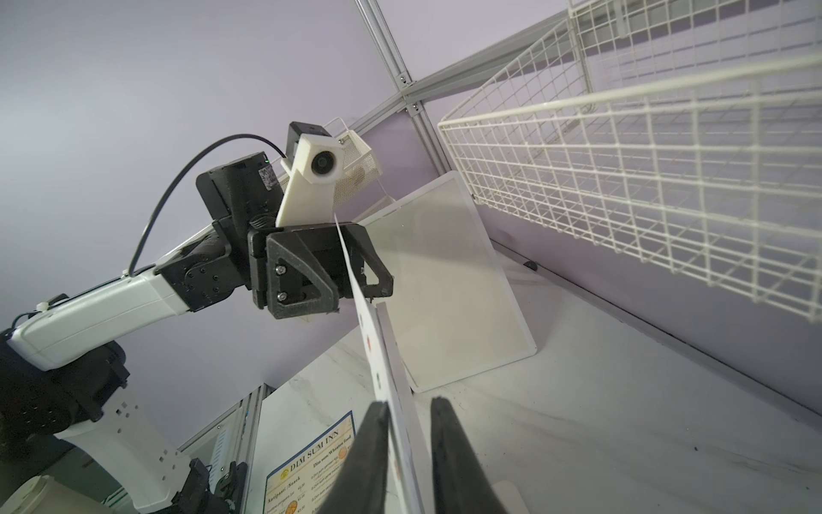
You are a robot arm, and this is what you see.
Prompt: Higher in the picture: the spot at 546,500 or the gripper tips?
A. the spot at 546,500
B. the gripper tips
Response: B. the gripper tips

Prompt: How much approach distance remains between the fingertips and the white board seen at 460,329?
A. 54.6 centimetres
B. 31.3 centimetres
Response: B. 31.3 centimetres

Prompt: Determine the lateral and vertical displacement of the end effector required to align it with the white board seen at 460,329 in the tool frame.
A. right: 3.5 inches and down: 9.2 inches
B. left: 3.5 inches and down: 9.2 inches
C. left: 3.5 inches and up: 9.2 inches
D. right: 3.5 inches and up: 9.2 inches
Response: A. right: 3.5 inches and down: 9.2 inches

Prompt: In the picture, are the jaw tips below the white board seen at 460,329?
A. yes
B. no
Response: A. yes

